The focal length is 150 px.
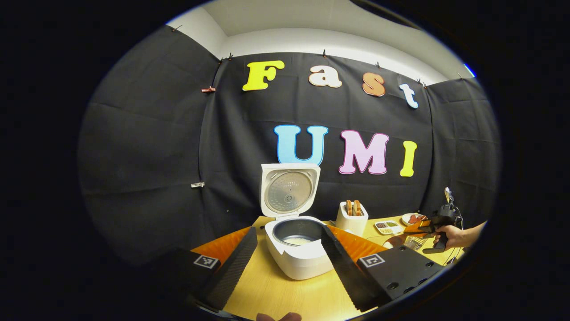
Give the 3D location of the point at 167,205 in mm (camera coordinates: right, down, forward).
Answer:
(-638, 257, 536)

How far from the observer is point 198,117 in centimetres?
77.4

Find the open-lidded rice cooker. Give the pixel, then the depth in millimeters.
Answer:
(297,254), 293 millimeters

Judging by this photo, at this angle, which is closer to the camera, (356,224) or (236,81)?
(356,224)

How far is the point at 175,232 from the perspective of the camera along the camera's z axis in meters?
0.54

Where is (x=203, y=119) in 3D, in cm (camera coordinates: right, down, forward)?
(-56.3, -34.4, 81.6)

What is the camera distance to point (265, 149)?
2.821 ft

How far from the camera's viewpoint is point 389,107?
752 millimetres

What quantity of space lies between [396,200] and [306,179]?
0.81m

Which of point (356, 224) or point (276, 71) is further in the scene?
point (276, 71)

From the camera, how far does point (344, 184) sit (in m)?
0.83

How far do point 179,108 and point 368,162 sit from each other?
121.4 cm

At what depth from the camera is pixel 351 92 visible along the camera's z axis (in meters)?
0.78

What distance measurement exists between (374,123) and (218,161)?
42.26 inches

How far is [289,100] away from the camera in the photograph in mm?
821

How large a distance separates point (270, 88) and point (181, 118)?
60.2 cm

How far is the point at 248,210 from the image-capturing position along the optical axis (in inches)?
35.24

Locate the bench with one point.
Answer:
(276, 294)
